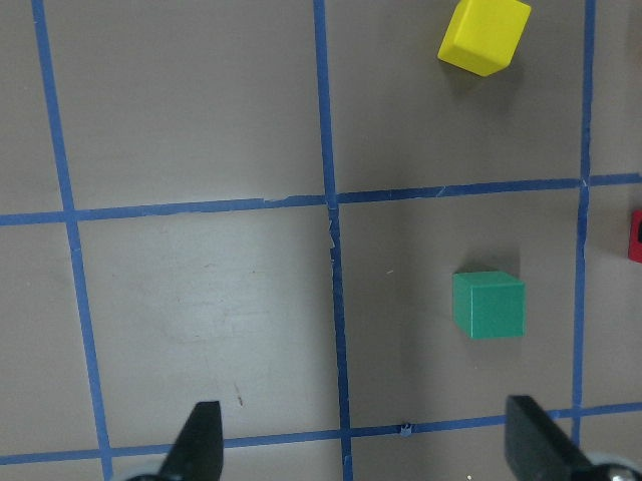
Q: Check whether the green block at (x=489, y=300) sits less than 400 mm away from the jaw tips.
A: Yes.
